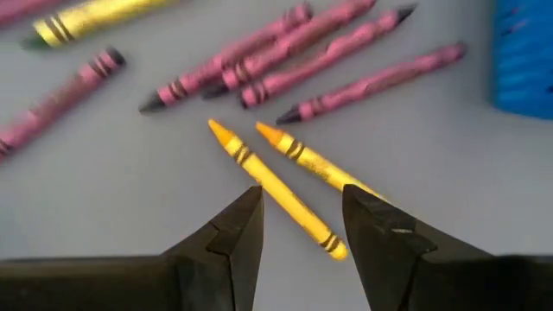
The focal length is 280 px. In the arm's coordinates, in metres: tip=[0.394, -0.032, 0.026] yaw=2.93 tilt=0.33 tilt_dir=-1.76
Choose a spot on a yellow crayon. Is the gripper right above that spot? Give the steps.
Yellow crayon: pixel (244, 156)
Where the gripper would land: (296, 190)
Offset right in the picture: about -0.024 m
Offset up in the picture: about 0.016 m
Picture right, in the arm's axes = (cos(yaw), sin(yaw)) = (cos(2.93), sin(2.93)) = (-0.978, 0.210)
Picture up, in the arm's axes = (-sin(yaw), cos(yaw)) = (-0.210, -0.978)
Move = offset right * picture right + offset up * picture up = -0.024 * (-0.978, 0.210) + 0.016 * (-0.210, -0.978) = (0.020, -0.021) m
Goal = tip + move = (0.394, -0.032) + (0.020, -0.021) = (0.414, -0.053) m
Length of the move = sqrt(0.020^2 + (-0.021)^2) = 0.029 m
Lined up (within 0.02 m)? 0.029 >= 0.02, so no
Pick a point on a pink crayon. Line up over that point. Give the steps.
Pink crayon: pixel (400, 73)
Where the gripper would land: (296, 190)
Offset right in the picture: about 0.048 m
Offset up in the picture: about 0.055 m
Picture right, in the arm's axes = (cos(yaw), sin(yaw)) = (cos(2.93), sin(2.93)) = (-0.978, 0.210)
Picture up, in the arm's axes = (-sin(yaw), cos(yaw)) = (-0.210, -0.978)
Move = offset right * picture right + offset up * picture up = 0.048 * (-0.978, 0.210) + 0.055 * (-0.210, -0.978) = (-0.058, -0.044) m
Goal = tip + move = (0.394, -0.032) + (-0.058, -0.044) = (0.336, -0.076) m
Length of the move = sqrt((-0.058)^2 + (-0.044)^2) = 0.073 m
Lined up before moving (within 0.02 m)? 0.073 >= 0.02, so no
